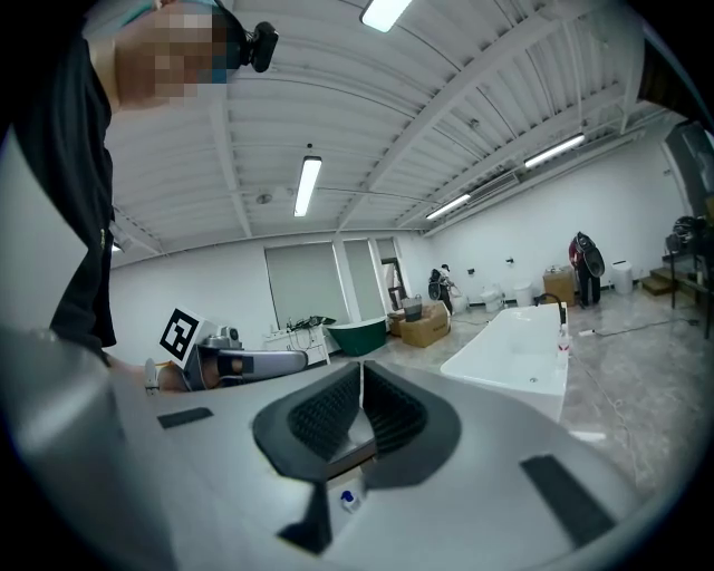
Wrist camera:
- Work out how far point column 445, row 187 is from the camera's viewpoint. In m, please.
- Approximately 2.947 metres.
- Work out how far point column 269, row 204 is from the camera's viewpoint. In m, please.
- Approximately 2.404 metres.
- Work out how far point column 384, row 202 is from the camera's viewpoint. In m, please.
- Approximately 3.316 metres.
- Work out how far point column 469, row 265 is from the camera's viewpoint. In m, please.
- Approximately 4.239 metres.
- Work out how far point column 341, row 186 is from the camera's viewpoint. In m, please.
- Approximately 2.509 metres.
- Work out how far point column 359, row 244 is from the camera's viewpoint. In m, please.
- Approximately 4.237 metres.
